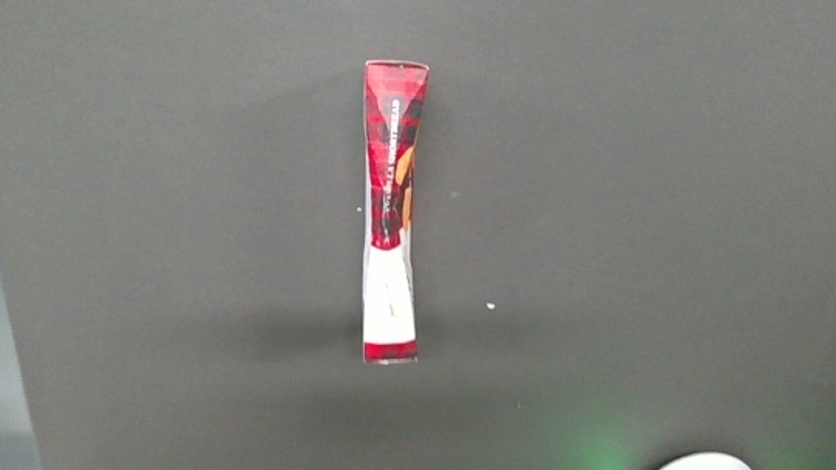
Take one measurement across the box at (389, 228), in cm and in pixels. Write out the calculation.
Actual size ≈ 21.2 cm
Endpoints: (383, 362), (397, 62)
Size in the image = √((397 - 383)² + (362 - 62)²) = 300 px
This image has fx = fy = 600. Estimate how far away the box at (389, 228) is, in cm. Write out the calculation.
Distance from the camera = focal length × actual size / size in the image = 600 × 21.2 / 300 = 42.4 cm
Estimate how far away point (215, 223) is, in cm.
51.2
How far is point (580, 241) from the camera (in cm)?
54.1
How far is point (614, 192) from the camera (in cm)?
52.7
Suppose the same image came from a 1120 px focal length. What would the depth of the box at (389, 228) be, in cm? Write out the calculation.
Distance from the camera = focal length × actual size / size in the image = 1120 × 21.2 / 300 = 79.1 cm
